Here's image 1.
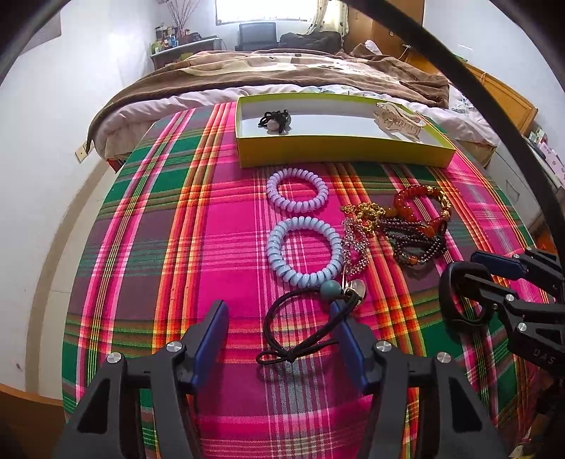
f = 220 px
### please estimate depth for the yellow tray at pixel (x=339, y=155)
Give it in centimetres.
20.3

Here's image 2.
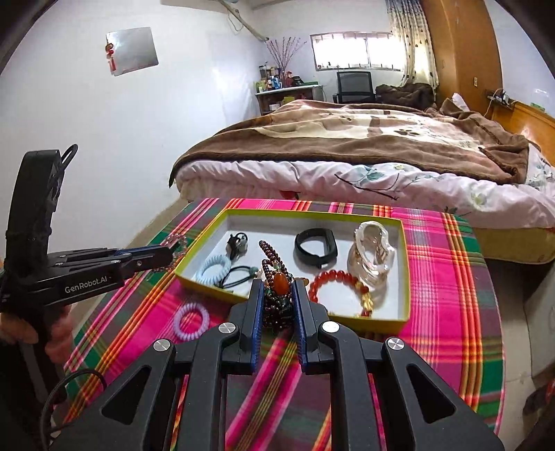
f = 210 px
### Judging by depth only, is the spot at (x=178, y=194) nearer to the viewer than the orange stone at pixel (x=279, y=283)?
no

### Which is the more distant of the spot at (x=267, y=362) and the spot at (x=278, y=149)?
spot at (x=278, y=149)

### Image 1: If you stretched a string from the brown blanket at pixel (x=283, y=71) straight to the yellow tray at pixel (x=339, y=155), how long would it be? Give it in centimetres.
79.2

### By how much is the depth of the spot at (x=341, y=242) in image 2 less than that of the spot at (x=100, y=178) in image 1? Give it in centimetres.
76.9

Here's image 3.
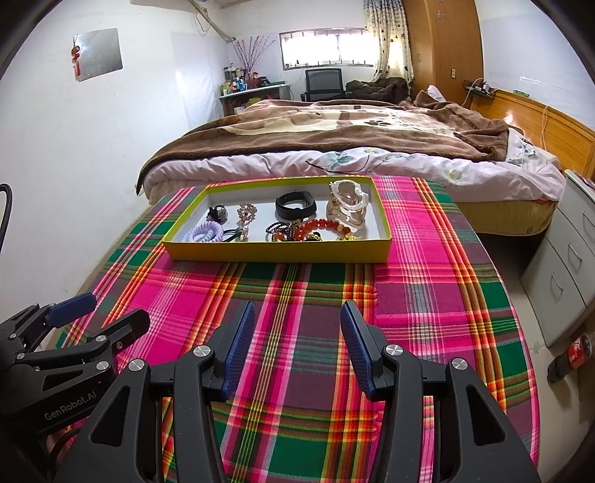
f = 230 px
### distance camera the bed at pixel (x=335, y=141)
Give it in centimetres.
73.1

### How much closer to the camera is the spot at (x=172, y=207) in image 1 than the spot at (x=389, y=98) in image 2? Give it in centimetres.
152.0

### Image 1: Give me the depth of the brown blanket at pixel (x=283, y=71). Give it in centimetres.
67.8

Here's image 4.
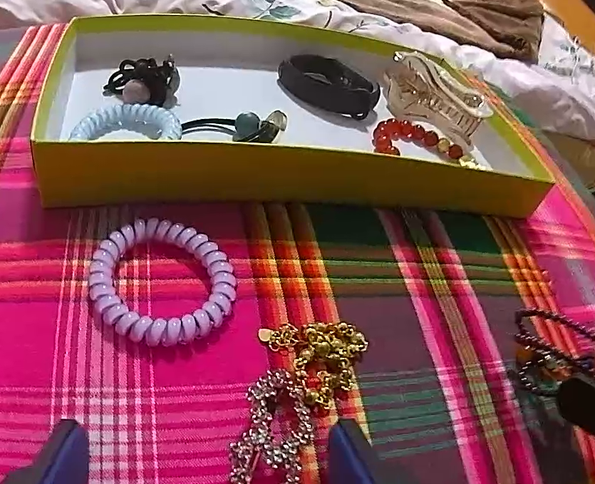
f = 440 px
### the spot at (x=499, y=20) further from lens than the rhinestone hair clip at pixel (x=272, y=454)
yes

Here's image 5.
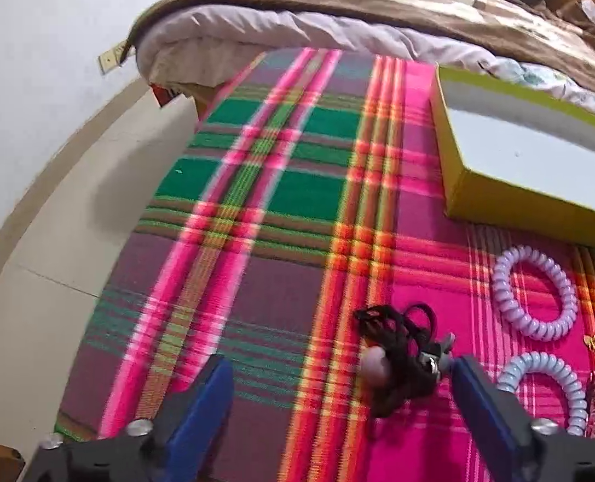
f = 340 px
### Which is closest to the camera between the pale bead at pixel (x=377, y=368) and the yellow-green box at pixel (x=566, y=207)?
pale bead

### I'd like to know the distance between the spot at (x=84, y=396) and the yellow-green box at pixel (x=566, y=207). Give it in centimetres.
25.5

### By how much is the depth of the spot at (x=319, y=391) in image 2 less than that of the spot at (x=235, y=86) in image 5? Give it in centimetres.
12.0

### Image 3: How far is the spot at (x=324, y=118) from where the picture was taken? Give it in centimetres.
105.4

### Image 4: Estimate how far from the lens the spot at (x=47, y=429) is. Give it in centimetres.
10.5

